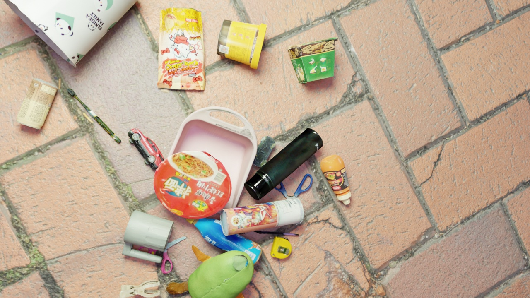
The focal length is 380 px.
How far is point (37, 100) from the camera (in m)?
0.906
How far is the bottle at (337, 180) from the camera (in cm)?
108.9
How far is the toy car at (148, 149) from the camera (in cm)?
98.9
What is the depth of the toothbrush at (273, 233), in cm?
106.8
